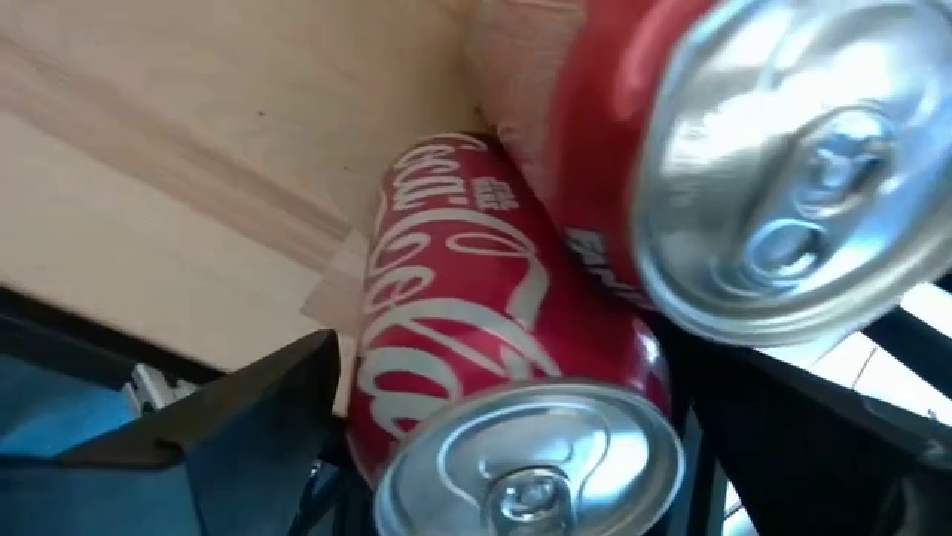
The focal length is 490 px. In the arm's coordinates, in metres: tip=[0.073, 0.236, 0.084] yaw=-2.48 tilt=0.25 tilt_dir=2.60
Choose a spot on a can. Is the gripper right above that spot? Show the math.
Can: at (513, 439)
Going straight down, the gripper lands at: (525, 353)
Gap right in the image ≈ -0.007 m
Gap up in the image ≈ 0.012 m (measured in the arm's xy plane; from this camera angle, the point appears below the landing spot)
Image right, in the arm's axes = (cos(yaw), sin(yaw)) = (cos(-2.48), sin(-2.48)) = (-0.789, -0.614)
Image up, in the arm's axes = (-sin(yaw), cos(yaw)) = (0.614, -0.789)
Move = gap right * image right + gap up * image up = -0.007 * (-0.789, -0.614) + 0.012 * (0.614, -0.789) = (0.013, -0.005) m
New position = tip + move = (0.073, 0.236) + (0.013, -0.005) = (0.086, 0.231) m
Length of the move = sqrt(0.013^2 + (-0.005)^2) = 0.014 m
Lined up (within 0.02 m)? 0.014 < 0.02, so yes
